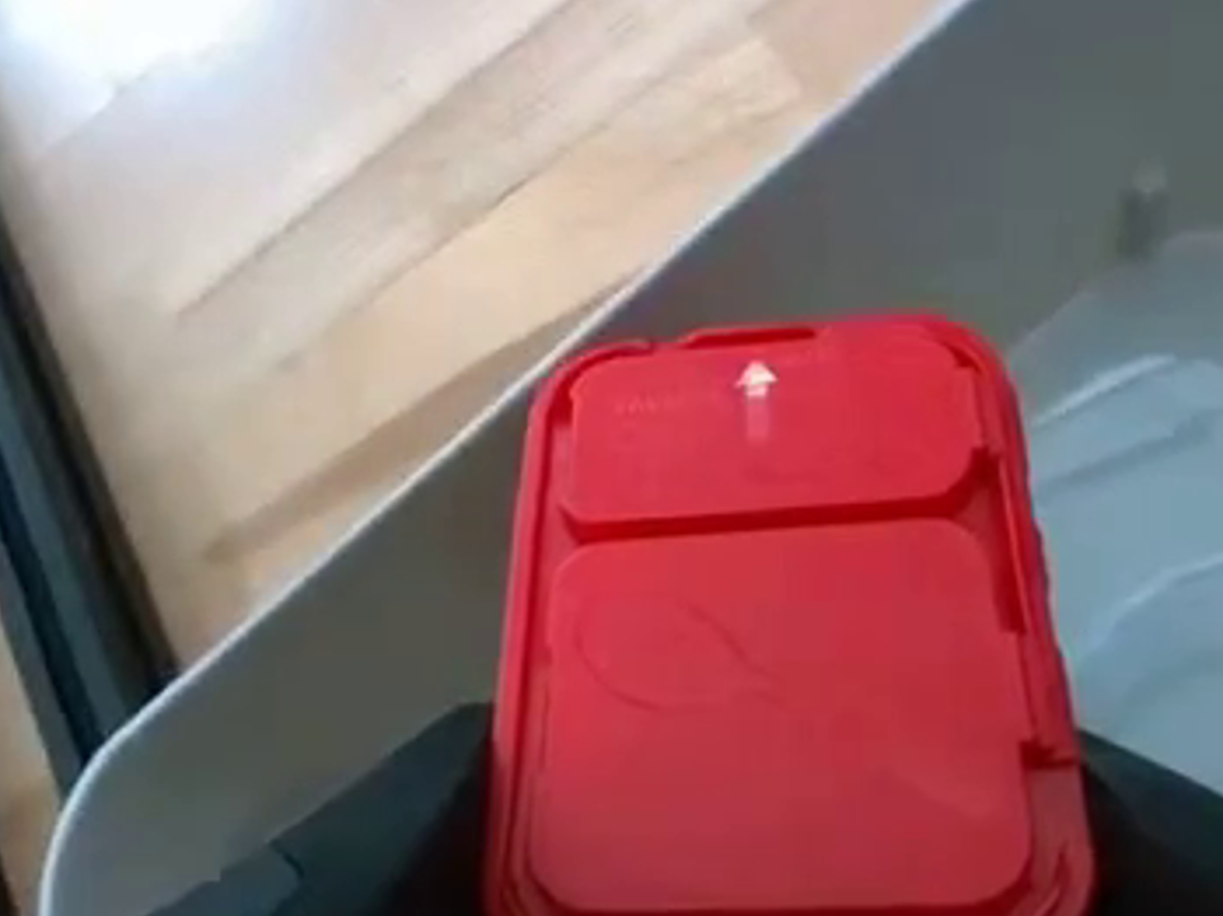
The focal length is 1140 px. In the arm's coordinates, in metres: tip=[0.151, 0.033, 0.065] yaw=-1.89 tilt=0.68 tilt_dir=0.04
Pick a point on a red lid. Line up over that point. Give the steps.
Red lid: pixel (787, 823)
Spot straight below the gripper: (726, 768)
Offset right in the picture ≈ 0.009 m
Offset up in the picture ≈ -0.007 m
Picture right, in the arm's axes = (cos(yaw), sin(yaw)) = (cos(-1.89), sin(-1.89)) = (-0.314, -0.949)
Picture up, in the arm's axes = (-sin(yaw), cos(yaw)) = (0.949, -0.314)
Move = offset right · picture right + offset up · picture up = 0.009 · (-0.314, -0.949) + (-0.007) · (0.949, -0.314) = (-0.009, -0.006) m
Target = tip + move = (0.151, 0.033) + (-0.009, -0.006) = (0.142, 0.027) m
Distance to move = √((-0.009)² + (-0.006)²) = 0.011 m
Lined up to begin with (within 0.02 m)? 0.011 < 0.02, so yes
